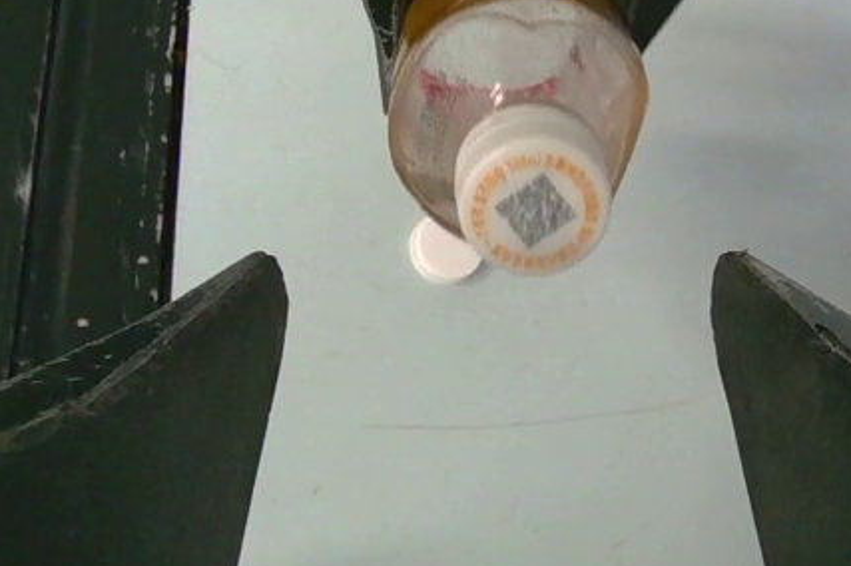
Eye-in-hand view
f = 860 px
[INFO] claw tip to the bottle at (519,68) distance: 5.6cm.
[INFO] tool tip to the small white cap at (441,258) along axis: 17.3cm.
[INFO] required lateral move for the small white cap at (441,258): Left.
